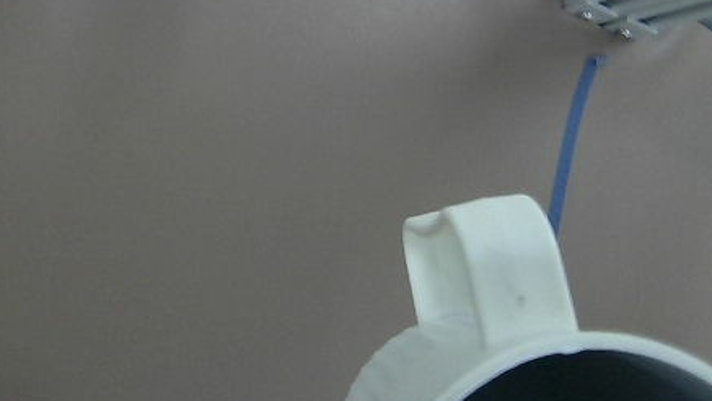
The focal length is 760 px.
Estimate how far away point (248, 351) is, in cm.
40.4
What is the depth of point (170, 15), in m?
0.406
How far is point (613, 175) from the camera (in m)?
0.498
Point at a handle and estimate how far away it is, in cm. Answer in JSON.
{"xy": [486, 266], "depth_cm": 15.0}
